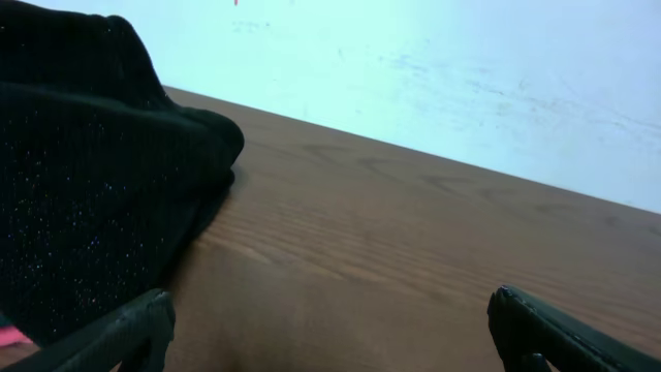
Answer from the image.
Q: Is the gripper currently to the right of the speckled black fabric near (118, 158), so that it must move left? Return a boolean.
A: true
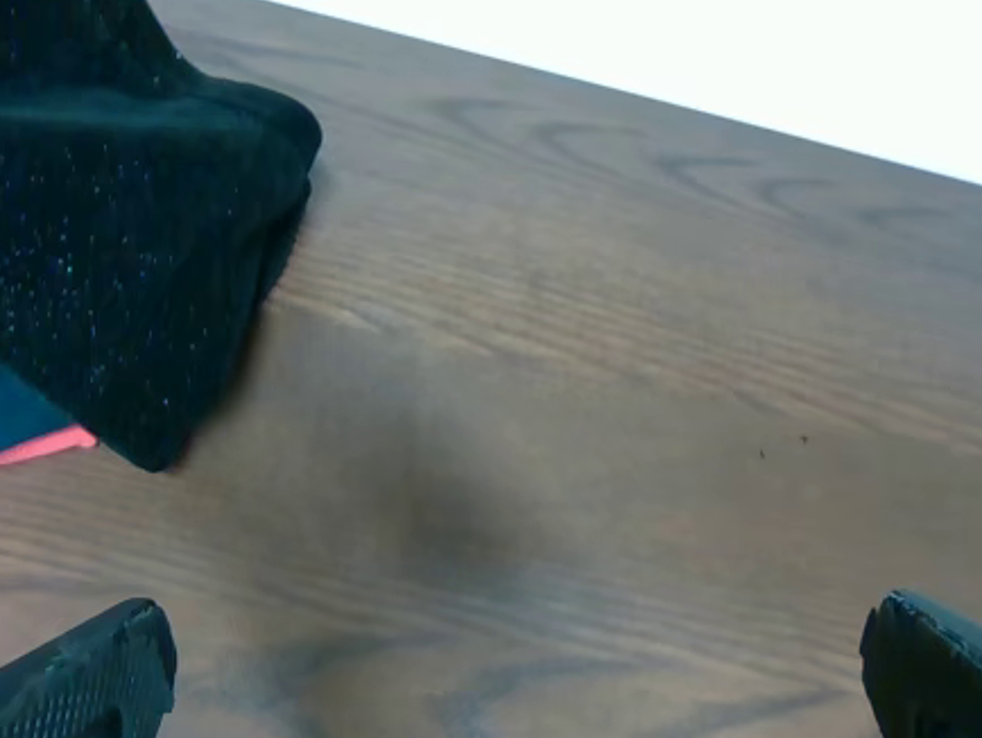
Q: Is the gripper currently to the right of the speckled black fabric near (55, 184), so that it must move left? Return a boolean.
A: true
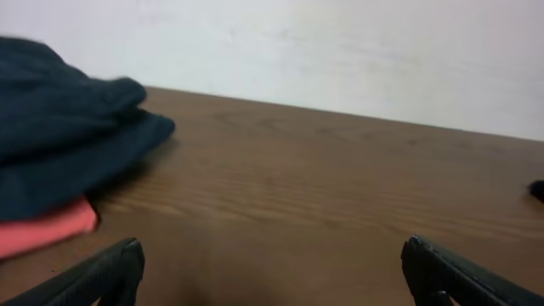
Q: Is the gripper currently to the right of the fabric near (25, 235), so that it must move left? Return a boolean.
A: true
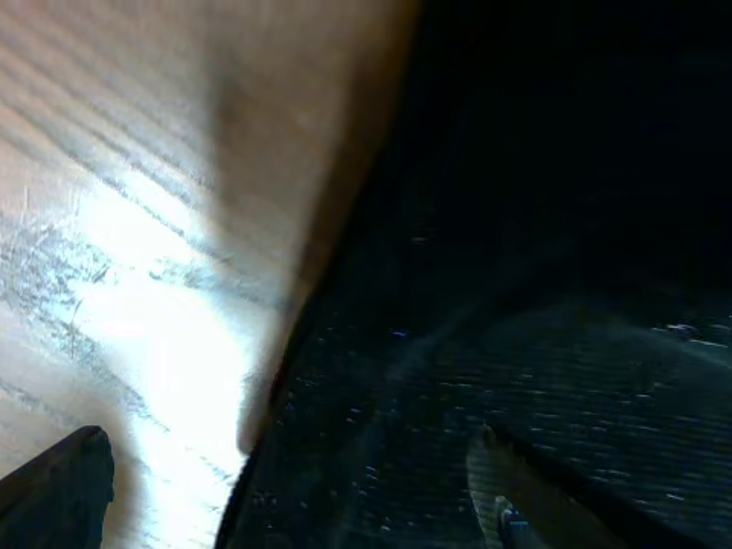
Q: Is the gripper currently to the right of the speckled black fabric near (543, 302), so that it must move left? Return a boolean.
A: false
